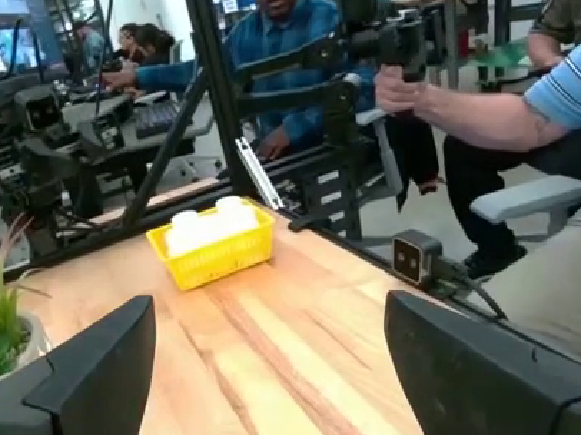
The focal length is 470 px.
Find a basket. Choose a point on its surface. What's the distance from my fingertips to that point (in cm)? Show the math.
Where the fingertips would meet: pixel (267, 307), depth: about 11.0 cm
Basket: pixel (241, 251), depth: about 59.3 cm
Forward = object depth - fingertip depth = 59.3 - 11.0 = 48.3 cm
Right of the fingertips: about 1.1 cm
Down from the fingertips: about 1.2 cm
Total distance = sqrt(forward^2 + right^2 + down^2) = sqrt(48.3^2 + 1.1^2 + 1.2^2) = 48.3 cm
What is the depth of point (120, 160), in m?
1.267
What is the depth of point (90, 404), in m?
0.069
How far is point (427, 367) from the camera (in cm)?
8.8
